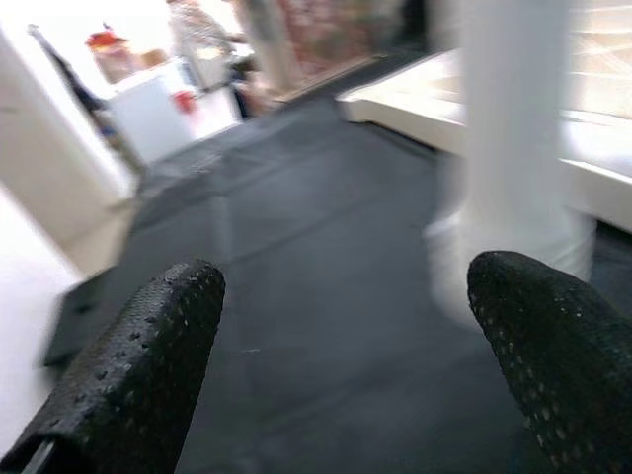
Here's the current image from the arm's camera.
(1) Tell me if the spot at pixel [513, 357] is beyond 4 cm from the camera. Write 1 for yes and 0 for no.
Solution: 1
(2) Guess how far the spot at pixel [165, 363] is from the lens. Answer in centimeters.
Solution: ~6.6 cm
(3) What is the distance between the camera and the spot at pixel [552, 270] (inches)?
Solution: ~3.2 in
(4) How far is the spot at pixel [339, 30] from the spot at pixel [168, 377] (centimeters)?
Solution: ~98.0 cm
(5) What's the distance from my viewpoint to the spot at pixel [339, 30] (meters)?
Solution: ~0.909 m
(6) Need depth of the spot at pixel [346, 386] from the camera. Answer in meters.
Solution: ~0.258 m
